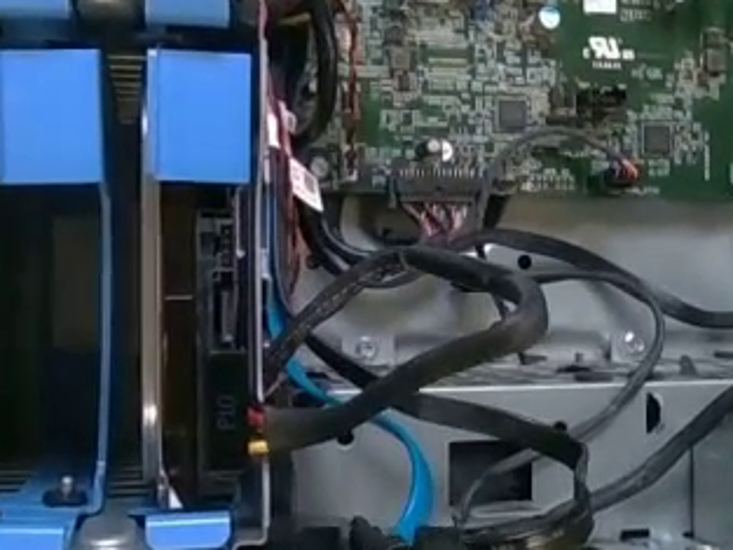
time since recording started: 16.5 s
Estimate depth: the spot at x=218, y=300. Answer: About 18.5 cm.
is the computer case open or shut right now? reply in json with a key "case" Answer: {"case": "open"}
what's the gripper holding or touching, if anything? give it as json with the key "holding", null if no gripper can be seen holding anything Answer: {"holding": null}
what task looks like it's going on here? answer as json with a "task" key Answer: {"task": "looks like working on or inspecting the inside of a computer, though no action is visible"}
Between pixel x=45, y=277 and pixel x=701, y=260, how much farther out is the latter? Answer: About 6.5 cm.
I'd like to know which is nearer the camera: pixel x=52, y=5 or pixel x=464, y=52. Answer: Pixel x=52, y=5.
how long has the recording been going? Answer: 16.5 seconds
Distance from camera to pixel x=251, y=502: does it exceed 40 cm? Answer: No.
